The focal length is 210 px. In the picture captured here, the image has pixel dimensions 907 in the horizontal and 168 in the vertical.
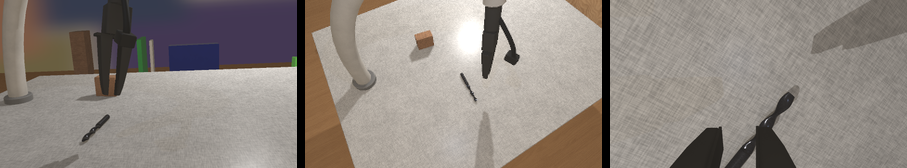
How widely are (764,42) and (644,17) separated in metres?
0.106

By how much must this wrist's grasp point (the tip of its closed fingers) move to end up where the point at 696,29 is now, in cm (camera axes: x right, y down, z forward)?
(-4.5, -7.8, 6.9)

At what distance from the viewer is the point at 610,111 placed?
181 millimetres

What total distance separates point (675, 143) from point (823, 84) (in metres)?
0.164

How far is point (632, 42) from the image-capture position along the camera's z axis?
174 millimetres

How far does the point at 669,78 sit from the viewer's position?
187 mm

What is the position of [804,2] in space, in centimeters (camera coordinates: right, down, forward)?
(4.6, -8.0, 20.4)

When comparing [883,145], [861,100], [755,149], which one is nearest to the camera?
[755,149]

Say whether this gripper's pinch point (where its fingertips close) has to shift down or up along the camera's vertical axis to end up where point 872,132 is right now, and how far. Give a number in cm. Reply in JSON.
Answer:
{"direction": "down", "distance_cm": 3.1}

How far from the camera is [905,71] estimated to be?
0.253m

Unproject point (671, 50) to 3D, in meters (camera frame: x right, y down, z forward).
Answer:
(-0.077, -0.029, 0.183)

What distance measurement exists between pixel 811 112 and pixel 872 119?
8.6 cm

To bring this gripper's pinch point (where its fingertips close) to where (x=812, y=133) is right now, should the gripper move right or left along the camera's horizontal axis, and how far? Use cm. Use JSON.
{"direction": "right", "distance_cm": 7.3}

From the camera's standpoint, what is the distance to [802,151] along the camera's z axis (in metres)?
0.240

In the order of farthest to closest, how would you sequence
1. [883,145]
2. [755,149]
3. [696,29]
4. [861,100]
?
[883,145] > [861,100] > [755,149] > [696,29]

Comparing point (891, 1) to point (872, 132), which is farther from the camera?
point (872, 132)

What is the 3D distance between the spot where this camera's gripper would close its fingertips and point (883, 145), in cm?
23.6

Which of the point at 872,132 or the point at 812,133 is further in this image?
the point at 872,132

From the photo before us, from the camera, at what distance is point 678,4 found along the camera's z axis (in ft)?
0.581

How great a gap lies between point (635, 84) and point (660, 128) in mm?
46

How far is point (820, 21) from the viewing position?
21.2 cm

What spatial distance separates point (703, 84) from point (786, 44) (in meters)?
0.090

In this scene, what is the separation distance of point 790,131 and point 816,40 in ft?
0.336

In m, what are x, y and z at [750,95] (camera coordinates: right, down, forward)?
(-0.008, 0.012, 0.210)

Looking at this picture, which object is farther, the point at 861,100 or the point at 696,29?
the point at 861,100

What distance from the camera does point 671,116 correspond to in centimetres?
19.5

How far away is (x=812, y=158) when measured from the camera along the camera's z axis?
0.246 metres
